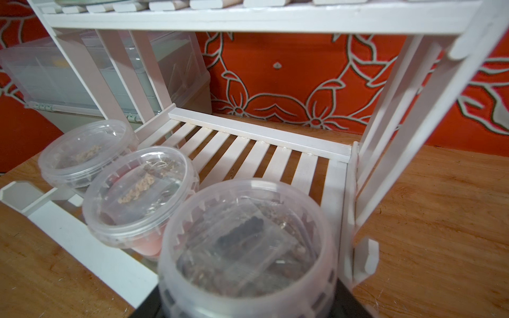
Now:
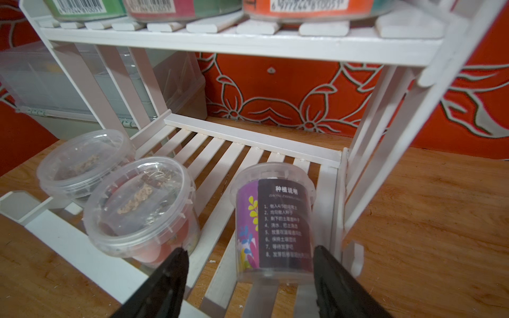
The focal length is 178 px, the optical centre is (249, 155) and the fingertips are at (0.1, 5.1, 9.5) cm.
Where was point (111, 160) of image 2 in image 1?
[113, 150]
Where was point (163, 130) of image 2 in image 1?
[167, 124]
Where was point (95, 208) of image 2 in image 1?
[95, 198]
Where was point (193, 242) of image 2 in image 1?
[197, 235]
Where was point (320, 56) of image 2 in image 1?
[337, 29]
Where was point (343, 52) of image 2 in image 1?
[363, 22]
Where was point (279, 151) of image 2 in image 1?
[285, 146]
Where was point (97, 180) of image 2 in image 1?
[99, 169]
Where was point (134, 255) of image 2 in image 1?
[134, 246]
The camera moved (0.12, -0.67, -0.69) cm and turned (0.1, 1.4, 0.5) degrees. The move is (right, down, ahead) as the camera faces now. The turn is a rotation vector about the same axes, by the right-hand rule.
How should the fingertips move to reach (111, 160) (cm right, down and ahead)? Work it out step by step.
Same point in image 1: (113, 150)
Lens distortion: small
Without the rotation = (113, 150) rotated by (-0.1, -1.4, -0.5) degrees = (106, 151)
Parallax in y = 151 - 160 = -9 px, too small to triangulate
Estimated depth ≈ 15.1 cm
Right of the camera = (x - centre x) · depth / focal length = (111 - 249) · 15.1 / 178 = -11.7 cm
Down from the camera = (y - centre y) · depth / focal length = (160 - 155) · 15.1 / 178 = 0.4 cm
Offset = (right, down, depth) - fingertips = (-11.7, 0.4, 15.1) - (0.1, 5.1, 9.5) = (-11.8, -4.7, 5.6) cm
Between the fingers? no
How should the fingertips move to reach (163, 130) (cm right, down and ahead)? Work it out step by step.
Same point in image 1: (167, 124)
Lens distortion: small
Without the rotation = (167, 124) rotated by (-0.1, -1.4, -0.5) degrees = (161, 125)
Parallax in y = 125 - 130 = -5 px, too small to triangulate
Estimated depth ≈ 29.4 cm
Right of the camera ≈ -14.1 cm
Down from the camera ≈ -3.8 cm
Offset = (right, down, depth) - fingertips = (-14.1, -3.8, 29.4) - (0.1, 5.1, 9.5) = (-14.2, -8.9, 19.9) cm
Between the fingers? no
